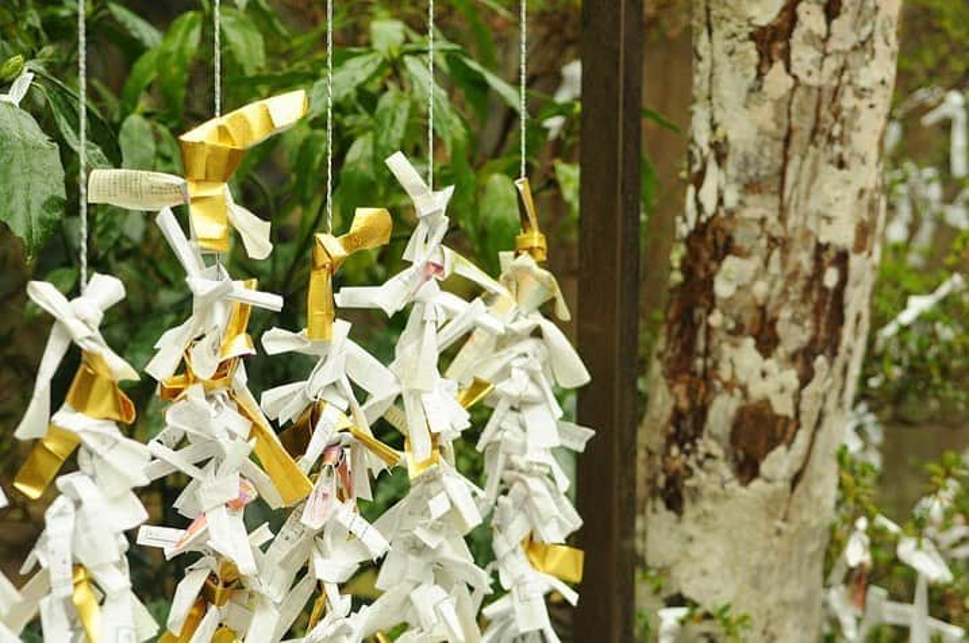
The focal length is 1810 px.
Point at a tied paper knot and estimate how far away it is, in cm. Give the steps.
Pixel: (207, 176)
Endpoints: (91, 200), (304, 114)
Size in the image = sqrt((304 - 91)**2 + (200 - 114)**2) = 230 px
Actual size ~ 10.8 cm
Distance = focal length * actual size / size in the image = 1810 * 10.8 / 230 = 85.0 cm
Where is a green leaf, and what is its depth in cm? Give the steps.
Pixel: (177, 58)
Endpoints: (169, 108), (187, 12)
Size in the image = sqrt((187 - 169)**2 + (108 - 12)**2) = 98 px
Actual size ~ 6.6 cm
Distance = focal length * actual size / size in the image = 1810 * 6.6 / 98 = 121.9 cm
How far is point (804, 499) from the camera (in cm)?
128.7
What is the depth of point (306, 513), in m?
0.896
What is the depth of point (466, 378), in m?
1.015
